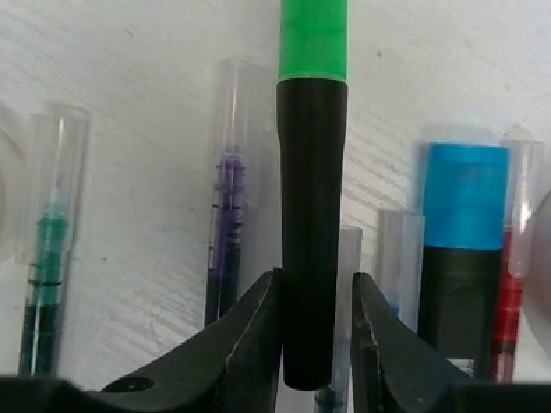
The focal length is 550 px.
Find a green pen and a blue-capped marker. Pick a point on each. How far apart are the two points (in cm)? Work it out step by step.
Green pen: pixel (310, 109), depth ~ 11.7 cm
Blue-capped marker: pixel (466, 189), depth ~ 16.7 cm
Offset in the image plane ~ 4.7 cm
Depth offset = 16.7 - 11.7 = 5.0 cm
Straight-line distance = sqrt(offset in the image plane**2 + depth offset**2) = sqrt(4.7**2 + 5.0**2) = 6.9 cm
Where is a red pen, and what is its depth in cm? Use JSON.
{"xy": [525, 158], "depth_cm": 17.9}
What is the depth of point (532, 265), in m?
0.180
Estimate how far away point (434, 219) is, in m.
0.169
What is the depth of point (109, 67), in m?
0.165
